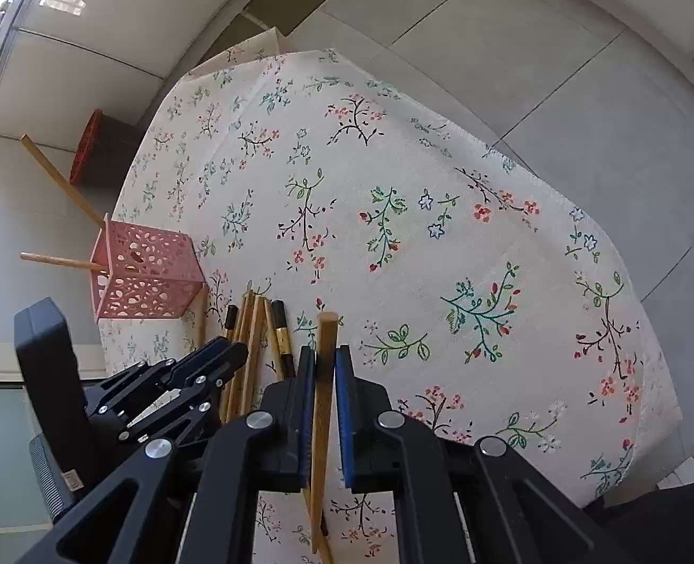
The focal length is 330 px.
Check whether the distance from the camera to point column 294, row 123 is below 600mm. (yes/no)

Yes.

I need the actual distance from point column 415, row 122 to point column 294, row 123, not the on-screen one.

101mm.

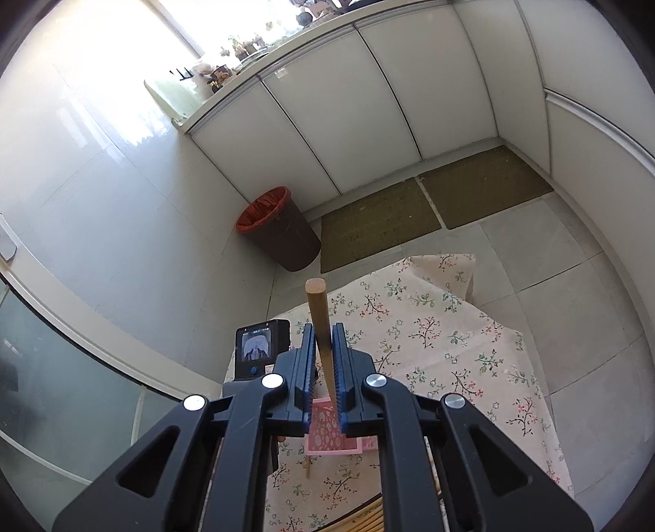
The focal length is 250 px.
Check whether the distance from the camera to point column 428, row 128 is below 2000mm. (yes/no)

Yes.

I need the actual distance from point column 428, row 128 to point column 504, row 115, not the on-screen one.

345mm.

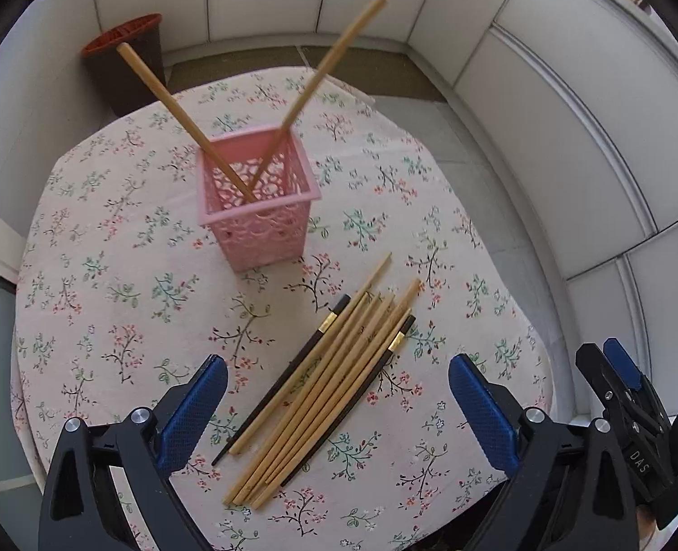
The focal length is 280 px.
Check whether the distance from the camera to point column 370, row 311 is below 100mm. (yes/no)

No.

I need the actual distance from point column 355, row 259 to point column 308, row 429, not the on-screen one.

162mm.

